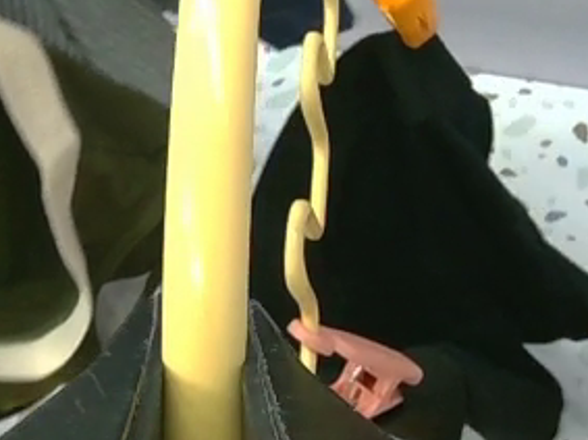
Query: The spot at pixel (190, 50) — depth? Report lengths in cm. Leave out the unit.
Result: 11.3
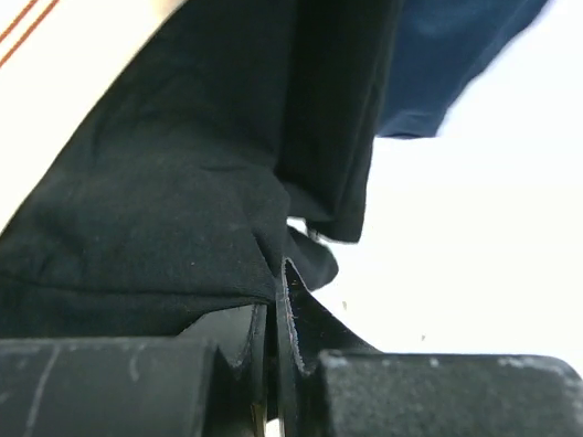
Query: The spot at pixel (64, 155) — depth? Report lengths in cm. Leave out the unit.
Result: 14.2
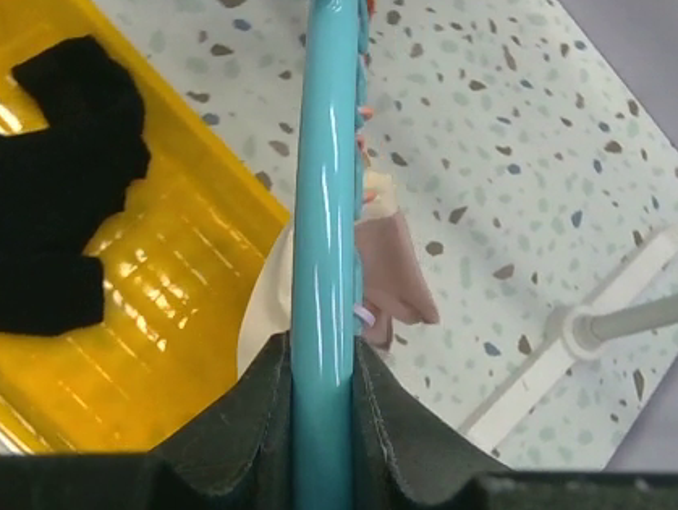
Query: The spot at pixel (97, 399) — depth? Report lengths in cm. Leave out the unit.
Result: 46.7
